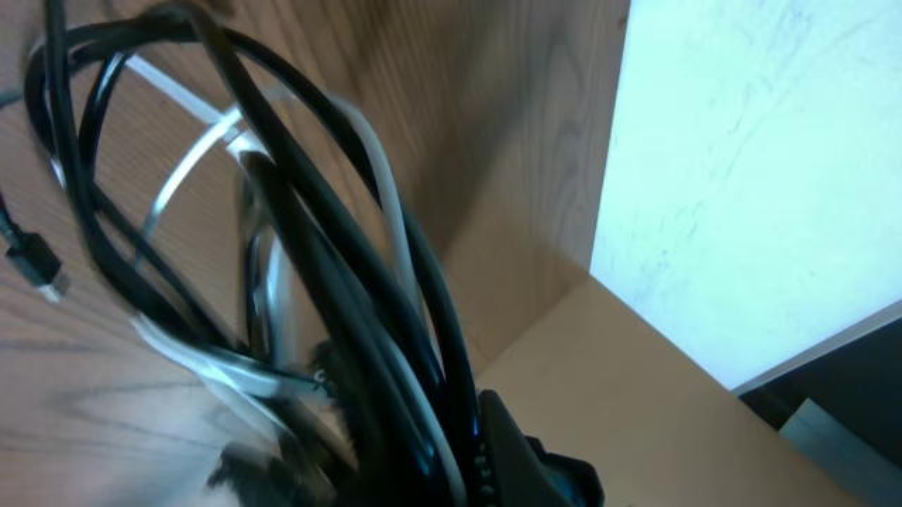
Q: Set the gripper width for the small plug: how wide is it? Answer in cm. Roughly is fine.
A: 2 cm
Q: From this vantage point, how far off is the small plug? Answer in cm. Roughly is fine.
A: 23 cm
